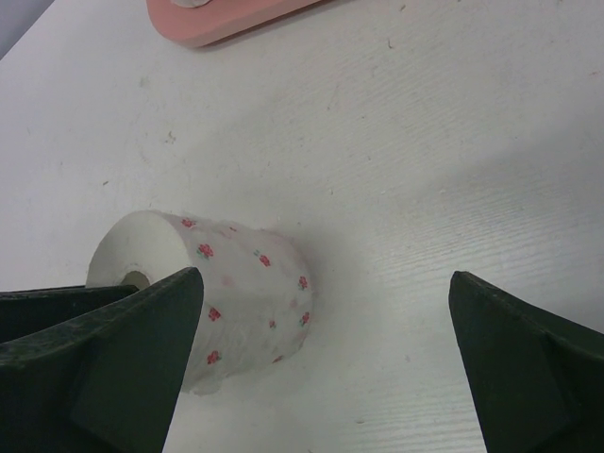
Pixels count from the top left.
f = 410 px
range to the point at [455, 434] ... 9.5 inches
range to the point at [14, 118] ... 27.7 inches
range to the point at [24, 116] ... 26.8 inches
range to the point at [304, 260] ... 12.6 inches
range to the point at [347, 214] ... 11.9 inches
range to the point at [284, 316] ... 11.0 inches
